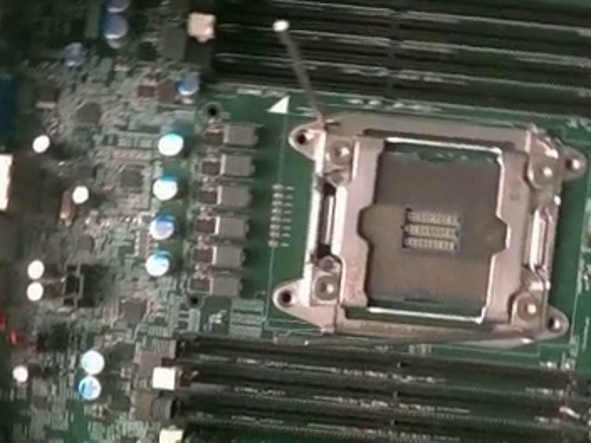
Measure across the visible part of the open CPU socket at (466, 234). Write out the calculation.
Physical size ≈ 8.5 cm
Opposite edges: (309, 221), (553, 242)
Size in pixels = √((553 - 309)² + (242 - 221)²) = 245 px
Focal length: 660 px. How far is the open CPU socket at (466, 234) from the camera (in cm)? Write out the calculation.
Distance from the camera = focal length × physical size / size in pixels = 660 × 8.5 / 245 = 22.9 cm
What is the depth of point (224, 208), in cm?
23.3
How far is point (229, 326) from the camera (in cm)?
23.6
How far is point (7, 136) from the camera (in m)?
0.23
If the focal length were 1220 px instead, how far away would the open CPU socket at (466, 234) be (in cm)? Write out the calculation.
Distance from the camera = focal length × physical size / size in pixels = 1220 × 8.5 / 245 = 42.3 cm
